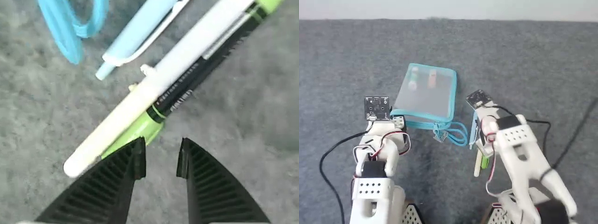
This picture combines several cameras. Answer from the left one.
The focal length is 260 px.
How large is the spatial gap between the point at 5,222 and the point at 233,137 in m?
0.161

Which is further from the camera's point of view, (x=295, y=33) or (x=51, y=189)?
(x=51, y=189)

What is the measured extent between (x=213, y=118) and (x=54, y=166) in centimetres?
10.0

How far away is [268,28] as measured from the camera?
126 millimetres

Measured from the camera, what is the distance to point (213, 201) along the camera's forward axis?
89 mm

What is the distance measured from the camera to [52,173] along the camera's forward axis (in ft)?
0.547

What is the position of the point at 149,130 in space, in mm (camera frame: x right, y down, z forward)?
(0, 10, 140)

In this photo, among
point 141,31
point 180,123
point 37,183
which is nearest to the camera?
point 141,31

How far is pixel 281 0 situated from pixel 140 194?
134mm

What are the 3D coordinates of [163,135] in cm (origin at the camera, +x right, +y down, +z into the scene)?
(0.8, 1.3, 15.1)

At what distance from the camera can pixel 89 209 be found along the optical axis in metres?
0.086

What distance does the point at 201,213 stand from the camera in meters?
0.085

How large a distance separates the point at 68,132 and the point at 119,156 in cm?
5.3

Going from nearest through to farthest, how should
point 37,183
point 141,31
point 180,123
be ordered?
point 141,31 < point 180,123 < point 37,183

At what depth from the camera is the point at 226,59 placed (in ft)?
0.435

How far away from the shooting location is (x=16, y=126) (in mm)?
155

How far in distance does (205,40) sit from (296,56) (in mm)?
51

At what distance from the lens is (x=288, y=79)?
135 mm

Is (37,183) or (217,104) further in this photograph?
(37,183)

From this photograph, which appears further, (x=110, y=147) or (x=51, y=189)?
(x=51, y=189)

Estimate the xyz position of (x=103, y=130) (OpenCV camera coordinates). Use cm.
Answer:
(-2.5, 1.0, 14.2)

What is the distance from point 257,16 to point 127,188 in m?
0.095

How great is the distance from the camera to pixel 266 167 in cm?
15.5
